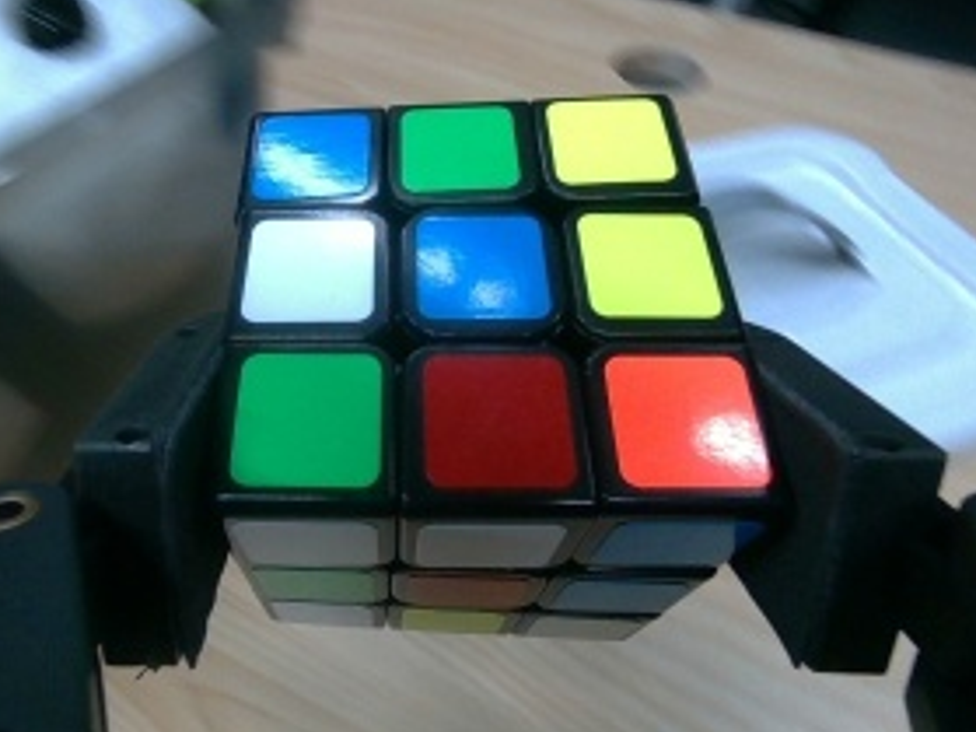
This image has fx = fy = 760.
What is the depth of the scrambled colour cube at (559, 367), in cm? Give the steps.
True size ≈ 5.7 cm
Opposite edges: (229, 367), (750, 367)
Size in the image = 750 - 229 = 521 px
Depth = focal length · true size / size in the image = 760 · 5.7 / 521 = 8.3 cm
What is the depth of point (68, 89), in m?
0.20
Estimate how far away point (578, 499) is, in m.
0.08
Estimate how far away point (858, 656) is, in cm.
7.3
